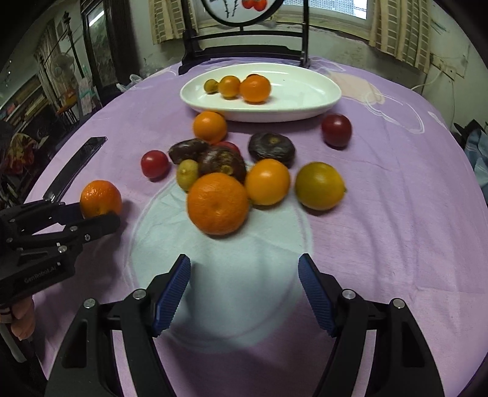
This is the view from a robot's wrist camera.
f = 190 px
is the orange at 217,203 over 2.7 centimetres wide
True or false?

True.

In terms of distance to the camera, which is greater: the white oval plate or the orange at 217,203?

The white oval plate.

What depth does the camera see the dark brown fruit at 265,145 at?

Approx. 16.8 centimetres.

Depth estimate for the red tomato at 155,164, please.

Approx. 16.9 centimetres.

